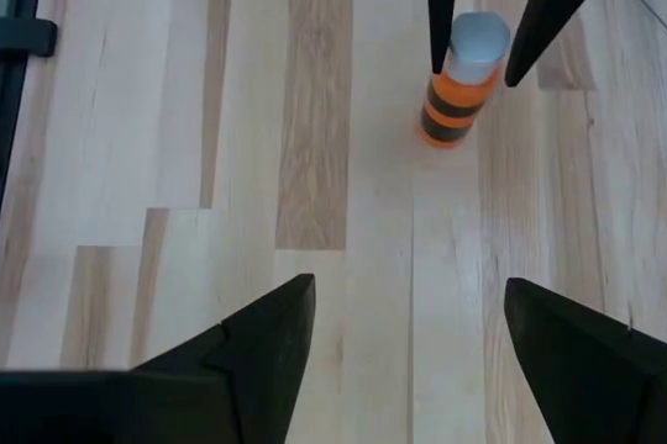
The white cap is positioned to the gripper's right.
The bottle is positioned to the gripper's right.
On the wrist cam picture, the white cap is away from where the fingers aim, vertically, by 7 centimeters up.
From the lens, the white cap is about 18 centimeters away.
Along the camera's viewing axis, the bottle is 19 centimeters out.
